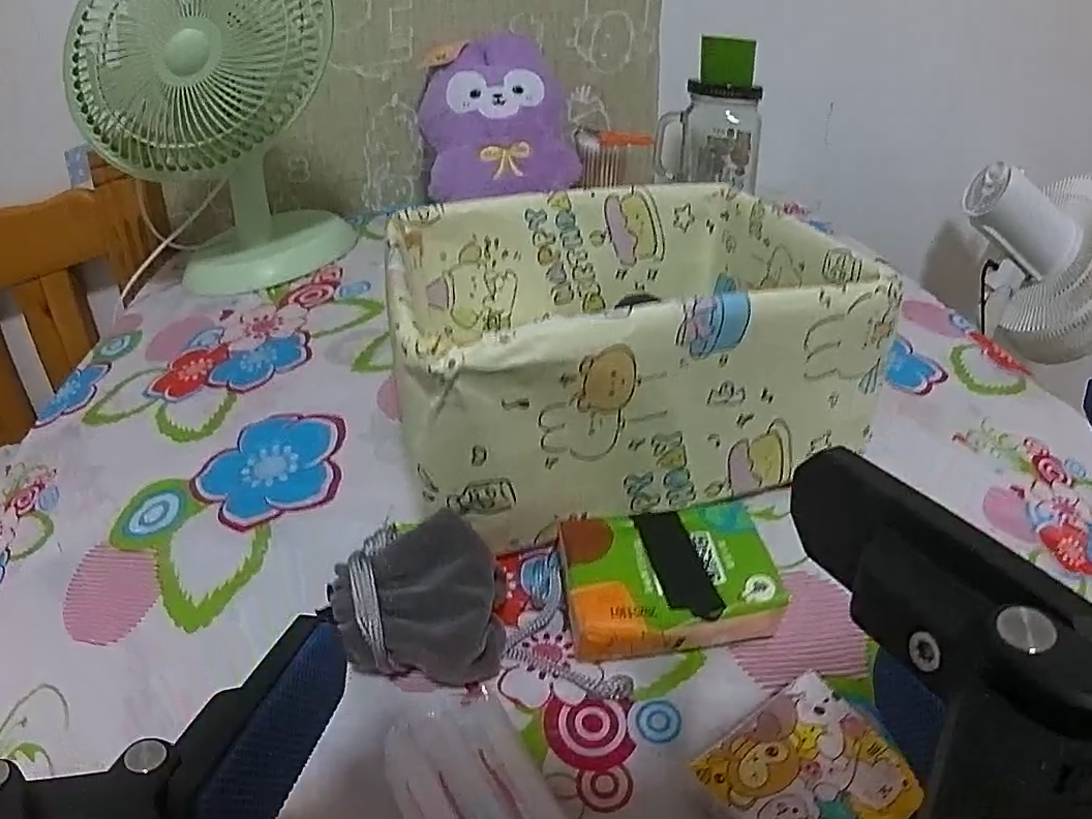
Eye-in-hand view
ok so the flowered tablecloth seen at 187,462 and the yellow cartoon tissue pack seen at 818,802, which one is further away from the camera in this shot the flowered tablecloth
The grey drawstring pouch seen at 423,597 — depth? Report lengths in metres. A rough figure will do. about 0.19m
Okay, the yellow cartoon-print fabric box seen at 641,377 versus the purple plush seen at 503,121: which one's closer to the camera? the yellow cartoon-print fabric box
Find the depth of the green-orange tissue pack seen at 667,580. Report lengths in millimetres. about 211mm
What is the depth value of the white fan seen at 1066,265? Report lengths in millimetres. about 643mm
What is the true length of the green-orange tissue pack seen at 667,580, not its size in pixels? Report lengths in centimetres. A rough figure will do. about 7cm
